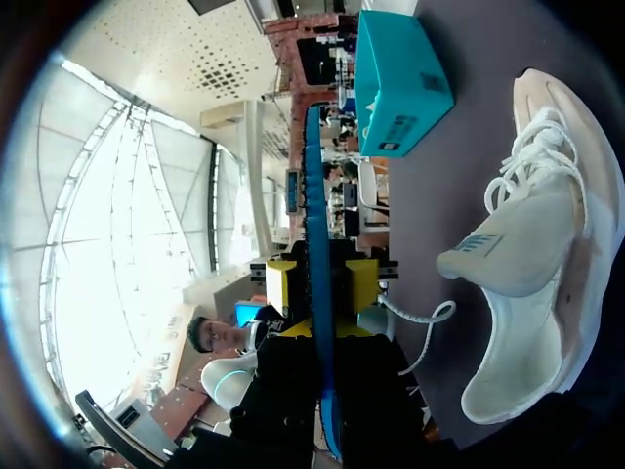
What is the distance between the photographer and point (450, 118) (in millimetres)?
280

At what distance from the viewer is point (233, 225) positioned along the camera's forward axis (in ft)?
25.83

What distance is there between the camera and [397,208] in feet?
2.33

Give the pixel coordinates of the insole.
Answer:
(314,176)

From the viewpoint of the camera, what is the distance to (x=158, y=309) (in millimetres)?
5157

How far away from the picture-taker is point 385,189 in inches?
87.64

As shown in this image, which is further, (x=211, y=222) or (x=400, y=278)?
(x=211, y=222)

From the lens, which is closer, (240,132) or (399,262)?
(399,262)

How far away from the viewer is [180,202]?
20.292ft

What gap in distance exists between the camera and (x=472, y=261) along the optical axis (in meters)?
0.07

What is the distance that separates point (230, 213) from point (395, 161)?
326.07 inches

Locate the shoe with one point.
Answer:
[537,245]

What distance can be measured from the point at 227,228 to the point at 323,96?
6.29m

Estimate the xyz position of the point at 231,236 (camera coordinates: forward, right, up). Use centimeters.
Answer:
(790.4, -394.9, 13.0)

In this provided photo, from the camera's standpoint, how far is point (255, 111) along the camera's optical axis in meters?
5.86

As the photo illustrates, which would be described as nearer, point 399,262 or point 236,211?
point 399,262

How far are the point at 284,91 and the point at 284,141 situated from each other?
213.6 centimetres

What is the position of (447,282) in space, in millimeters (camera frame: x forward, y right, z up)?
(353, 240, -85)

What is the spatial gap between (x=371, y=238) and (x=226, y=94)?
22.663ft
